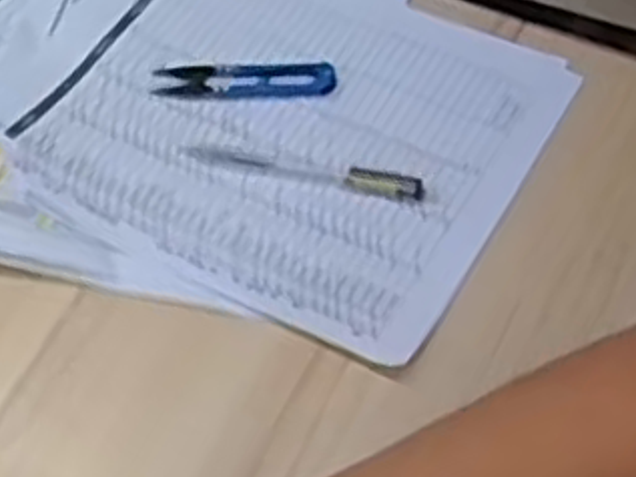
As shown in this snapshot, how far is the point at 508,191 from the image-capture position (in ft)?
2.080

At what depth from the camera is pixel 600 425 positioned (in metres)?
0.392

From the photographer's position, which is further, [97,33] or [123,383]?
[97,33]

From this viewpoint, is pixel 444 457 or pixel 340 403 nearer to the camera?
pixel 444 457

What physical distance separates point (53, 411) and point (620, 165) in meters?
0.323

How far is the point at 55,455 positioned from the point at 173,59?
24.5 cm

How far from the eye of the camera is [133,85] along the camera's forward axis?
27.12 inches

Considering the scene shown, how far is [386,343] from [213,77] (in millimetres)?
201

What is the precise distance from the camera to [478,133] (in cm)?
65.3

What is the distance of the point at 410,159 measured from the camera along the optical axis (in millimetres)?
644

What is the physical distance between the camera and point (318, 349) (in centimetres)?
58.7

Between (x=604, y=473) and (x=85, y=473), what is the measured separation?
269mm

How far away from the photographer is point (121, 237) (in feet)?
2.075

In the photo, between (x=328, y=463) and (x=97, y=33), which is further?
(x=97, y=33)

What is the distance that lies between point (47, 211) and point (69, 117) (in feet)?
0.213

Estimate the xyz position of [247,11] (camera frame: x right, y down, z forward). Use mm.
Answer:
(-40, -132, 714)

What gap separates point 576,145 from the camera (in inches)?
25.82

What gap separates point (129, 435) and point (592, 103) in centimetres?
31.1

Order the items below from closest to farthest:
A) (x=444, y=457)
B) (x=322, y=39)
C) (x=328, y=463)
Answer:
(x=444, y=457) → (x=328, y=463) → (x=322, y=39)

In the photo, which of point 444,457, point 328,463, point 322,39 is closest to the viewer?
point 444,457

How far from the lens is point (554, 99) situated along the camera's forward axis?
0.668 metres

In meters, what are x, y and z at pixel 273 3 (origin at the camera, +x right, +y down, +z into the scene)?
(-0.025, -0.138, 0.719)

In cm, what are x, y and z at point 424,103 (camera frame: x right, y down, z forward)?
(5.9, -7.5, 66.7)
